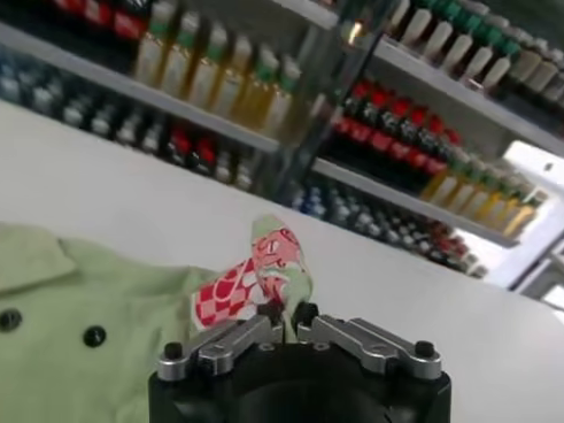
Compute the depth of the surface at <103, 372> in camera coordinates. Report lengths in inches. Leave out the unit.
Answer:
9.9
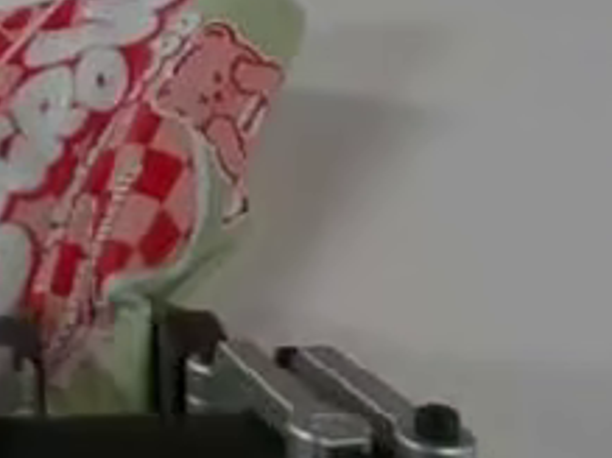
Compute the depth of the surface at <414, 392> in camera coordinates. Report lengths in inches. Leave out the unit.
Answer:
8.3
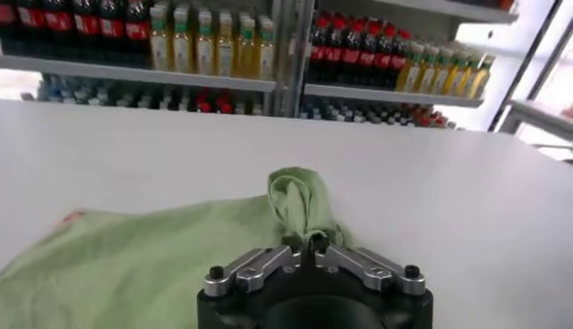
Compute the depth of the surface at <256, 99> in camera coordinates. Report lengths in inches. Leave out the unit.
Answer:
52.4
